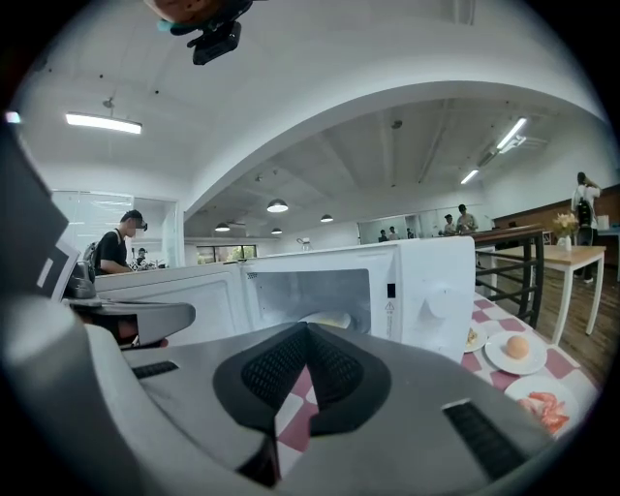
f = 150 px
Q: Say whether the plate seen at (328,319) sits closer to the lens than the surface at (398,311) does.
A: no
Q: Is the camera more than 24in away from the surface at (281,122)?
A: yes
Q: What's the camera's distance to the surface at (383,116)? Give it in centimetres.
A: 161.6cm
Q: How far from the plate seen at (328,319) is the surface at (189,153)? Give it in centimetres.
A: 372.2cm
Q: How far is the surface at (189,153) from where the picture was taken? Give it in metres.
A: 2.183m
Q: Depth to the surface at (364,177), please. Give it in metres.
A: 3.364m
